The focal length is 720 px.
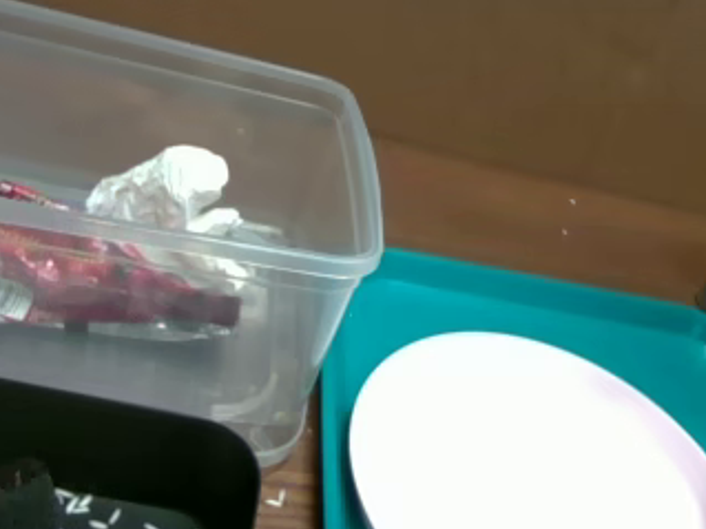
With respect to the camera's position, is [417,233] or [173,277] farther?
[417,233]

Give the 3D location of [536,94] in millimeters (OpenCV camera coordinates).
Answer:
(159, -148, 609)

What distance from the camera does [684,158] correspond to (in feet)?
2.13

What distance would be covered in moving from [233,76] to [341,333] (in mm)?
149

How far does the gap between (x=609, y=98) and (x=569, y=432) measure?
14.66 inches

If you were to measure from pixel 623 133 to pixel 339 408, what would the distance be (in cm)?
42.9

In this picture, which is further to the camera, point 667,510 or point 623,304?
point 623,304

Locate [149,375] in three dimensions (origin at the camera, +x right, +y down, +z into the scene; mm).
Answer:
(-74, 41, 272)

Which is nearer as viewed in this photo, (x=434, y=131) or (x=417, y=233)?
(x=417, y=233)

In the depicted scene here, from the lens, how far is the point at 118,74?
38.7cm

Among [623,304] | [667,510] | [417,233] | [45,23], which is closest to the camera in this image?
[667,510]

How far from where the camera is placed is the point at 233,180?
42.3 cm

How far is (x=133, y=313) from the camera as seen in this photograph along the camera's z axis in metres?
0.26

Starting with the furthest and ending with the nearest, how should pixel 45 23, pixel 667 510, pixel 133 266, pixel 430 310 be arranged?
pixel 430 310, pixel 45 23, pixel 667 510, pixel 133 266

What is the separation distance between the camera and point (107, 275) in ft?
0.80

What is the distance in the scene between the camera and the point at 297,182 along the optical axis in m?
0.42

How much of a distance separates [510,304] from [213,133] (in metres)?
0.21

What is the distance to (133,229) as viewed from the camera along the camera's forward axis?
0.777 feet

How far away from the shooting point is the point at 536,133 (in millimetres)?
631

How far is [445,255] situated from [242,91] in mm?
184

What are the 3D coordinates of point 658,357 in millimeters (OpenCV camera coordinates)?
(196, 60, 449)

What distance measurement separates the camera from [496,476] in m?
0.32

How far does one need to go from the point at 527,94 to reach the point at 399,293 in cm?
26.9
